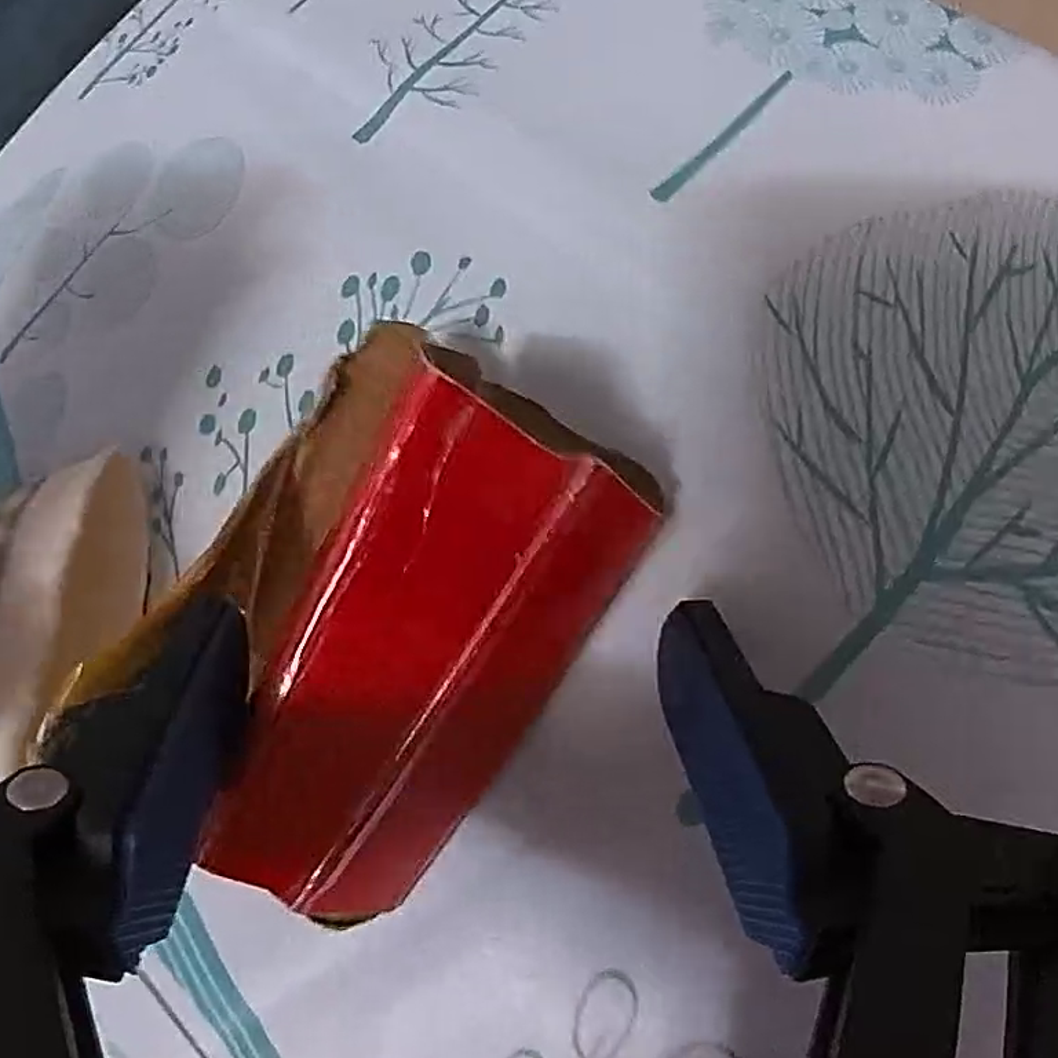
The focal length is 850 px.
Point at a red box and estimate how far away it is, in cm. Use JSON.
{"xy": [429, 657], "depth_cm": 11.3}
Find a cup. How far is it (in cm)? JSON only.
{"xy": [57, 573], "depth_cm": 14.4}
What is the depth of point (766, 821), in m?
0.07
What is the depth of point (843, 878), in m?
0.07
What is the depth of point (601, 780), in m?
0.12
